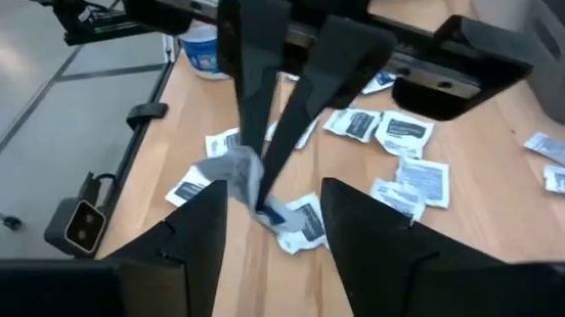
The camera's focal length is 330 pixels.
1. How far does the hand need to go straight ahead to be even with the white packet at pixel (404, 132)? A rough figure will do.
approx. 9 inches
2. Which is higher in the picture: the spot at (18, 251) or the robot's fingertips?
the robot's fingertips
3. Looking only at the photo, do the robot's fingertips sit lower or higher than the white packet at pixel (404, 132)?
lower
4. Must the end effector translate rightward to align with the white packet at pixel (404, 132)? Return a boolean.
true
